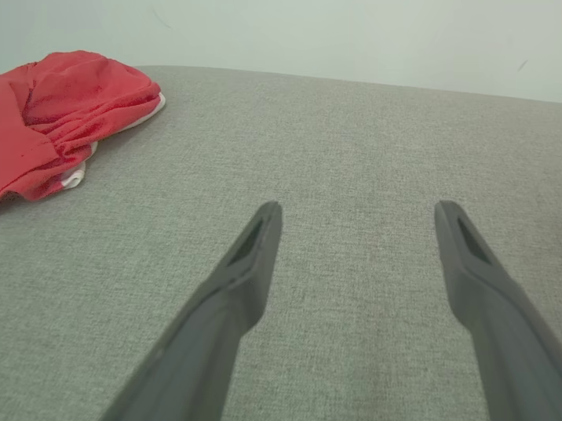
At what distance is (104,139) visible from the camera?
334mm

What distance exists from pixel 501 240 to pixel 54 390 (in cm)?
24.5

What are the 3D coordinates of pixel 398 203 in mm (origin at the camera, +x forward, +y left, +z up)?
(245, -78, 5)

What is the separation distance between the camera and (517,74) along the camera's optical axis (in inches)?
21.46

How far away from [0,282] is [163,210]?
90mm

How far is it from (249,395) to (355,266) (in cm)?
8.4

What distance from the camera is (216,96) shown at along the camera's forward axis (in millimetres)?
396

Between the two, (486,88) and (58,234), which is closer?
(58,234)

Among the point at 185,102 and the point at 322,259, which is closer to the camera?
the point at 322,259

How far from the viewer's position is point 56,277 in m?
0.226

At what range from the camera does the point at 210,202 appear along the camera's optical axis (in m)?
0.259

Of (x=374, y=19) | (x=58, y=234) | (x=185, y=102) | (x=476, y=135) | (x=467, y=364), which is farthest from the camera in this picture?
(x=374, y=19)

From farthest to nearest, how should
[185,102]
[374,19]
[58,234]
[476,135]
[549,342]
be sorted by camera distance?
[374,19], [185,102], [476,135], [58,234], [549,342]

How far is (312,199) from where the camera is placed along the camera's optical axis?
0.253 m

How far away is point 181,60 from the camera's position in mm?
661

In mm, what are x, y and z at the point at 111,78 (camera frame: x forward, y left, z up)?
(399, 165, 131)

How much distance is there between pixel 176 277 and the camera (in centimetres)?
21.8

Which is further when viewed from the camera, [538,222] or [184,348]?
[538,222]

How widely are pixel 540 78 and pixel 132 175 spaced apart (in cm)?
60.8

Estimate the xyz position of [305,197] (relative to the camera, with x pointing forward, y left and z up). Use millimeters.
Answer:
(255, -16, 9)

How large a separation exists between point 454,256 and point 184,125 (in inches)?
11.91

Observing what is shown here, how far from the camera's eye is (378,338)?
0.182 m

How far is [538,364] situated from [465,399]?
126 millimetres
